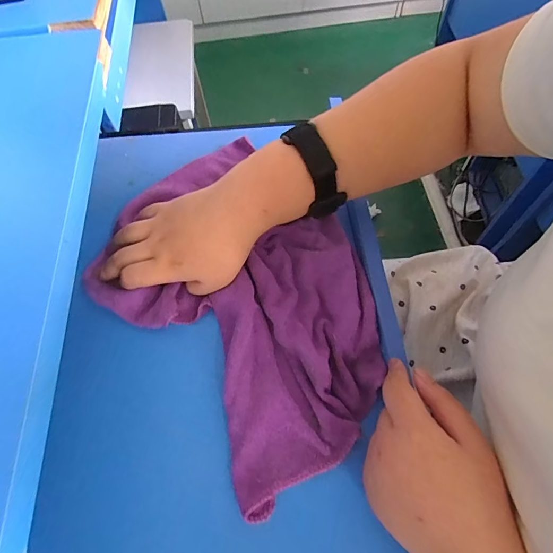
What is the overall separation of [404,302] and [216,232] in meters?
0.235

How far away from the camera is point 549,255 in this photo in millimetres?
220

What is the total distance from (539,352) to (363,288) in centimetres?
15.3

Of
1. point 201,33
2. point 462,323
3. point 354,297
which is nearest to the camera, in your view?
point 354,297

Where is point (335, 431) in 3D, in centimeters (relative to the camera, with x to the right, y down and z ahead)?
(4.7, 12.3, 29.6)

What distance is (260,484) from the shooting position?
0.278 meters

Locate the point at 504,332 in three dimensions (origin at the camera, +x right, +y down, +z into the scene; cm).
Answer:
(14.2, 3.5, 23.2)

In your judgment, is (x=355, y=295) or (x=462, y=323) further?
(x=462, y=323)

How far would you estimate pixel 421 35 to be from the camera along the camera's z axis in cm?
163.7

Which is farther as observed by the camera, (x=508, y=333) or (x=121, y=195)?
(x=121, y=195)

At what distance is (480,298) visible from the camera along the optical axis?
39.3cm

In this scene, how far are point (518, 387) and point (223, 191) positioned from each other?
0.241 meters

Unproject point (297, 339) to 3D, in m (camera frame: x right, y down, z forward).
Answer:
(0.018, 0.052, 0.307)

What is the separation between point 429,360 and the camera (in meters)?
0.391

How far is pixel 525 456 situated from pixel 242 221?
0.239 metres

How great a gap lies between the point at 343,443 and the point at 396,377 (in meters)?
0.072

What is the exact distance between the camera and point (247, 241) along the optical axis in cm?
30.5

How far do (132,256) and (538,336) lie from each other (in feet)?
0.990

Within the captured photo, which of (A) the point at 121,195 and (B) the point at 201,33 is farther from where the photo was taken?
(B) the point at 201,33

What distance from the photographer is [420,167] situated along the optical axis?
322 mm

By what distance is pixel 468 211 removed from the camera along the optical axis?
1.083 metres

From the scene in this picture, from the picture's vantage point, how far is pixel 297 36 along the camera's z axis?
1.650m

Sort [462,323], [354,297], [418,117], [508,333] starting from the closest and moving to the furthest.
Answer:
1. [508,333]
2. [418,117]
3. [354,297]
4. [462,323]
